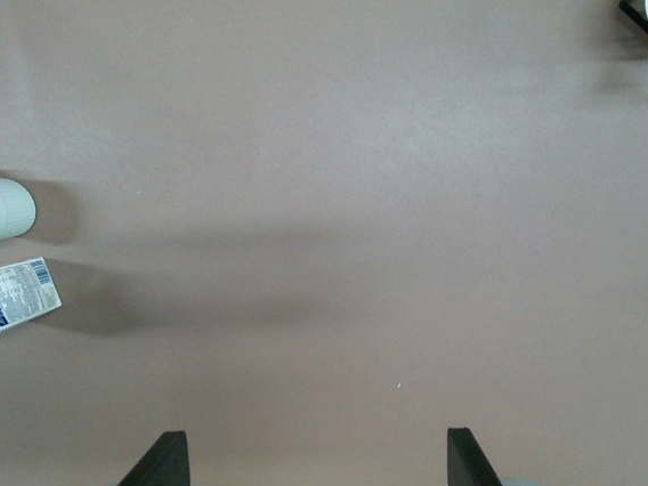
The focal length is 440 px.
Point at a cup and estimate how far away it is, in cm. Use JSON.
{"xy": [7, 202], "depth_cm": 52.5}
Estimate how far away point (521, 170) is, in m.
0.566
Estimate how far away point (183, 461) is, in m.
0.146
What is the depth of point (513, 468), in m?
0.660
